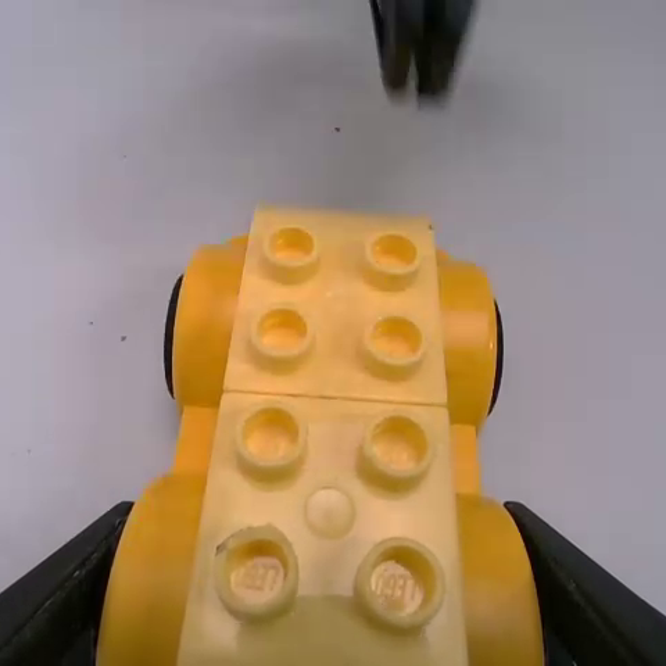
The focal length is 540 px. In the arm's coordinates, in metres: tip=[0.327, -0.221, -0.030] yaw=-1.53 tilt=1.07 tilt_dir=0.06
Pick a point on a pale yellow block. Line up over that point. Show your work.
Pale yellow block: pixel (336, 319)
Going straight down, the gripper lands at: (313, 534)
Offset right in the image ≈ 0.005 m
Offset up in the image ≈ 0.023 m
Image right, in the arm's axes = (cos(yaw), sin(yaw)) = (cos(-1.53), sin(-1.53)) = (0.041, -0.999)
Image up, in the arm's axes = (-sin(yaw), cos(yaw)) = (0.999, 0.041)
Move = offset right × image right + offset up × image up = 0.005 × (0.041, -0.999) + 0.023 × (0.999, 0.041) = (0.023, -0.004) m
New position = tip + move = (0.327, -0.221) + (0.023, -0.004) = (0.350, -0.225) m
Distance to move = √(0.023² + (-0.004)²) = 0.023 m
Lined up before moving (within 0.02 m)? 0.023 ≥ 0.02, so no
